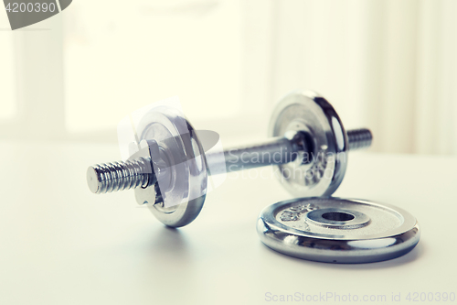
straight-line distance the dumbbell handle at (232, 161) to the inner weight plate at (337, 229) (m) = 0.16
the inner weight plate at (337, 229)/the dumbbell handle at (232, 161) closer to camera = inner weight plate
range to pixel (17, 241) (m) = 0.68
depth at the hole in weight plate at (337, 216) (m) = 0.69
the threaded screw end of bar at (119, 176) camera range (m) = 0.64
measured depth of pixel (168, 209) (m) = 0.68
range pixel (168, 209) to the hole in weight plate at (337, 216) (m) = 0.16
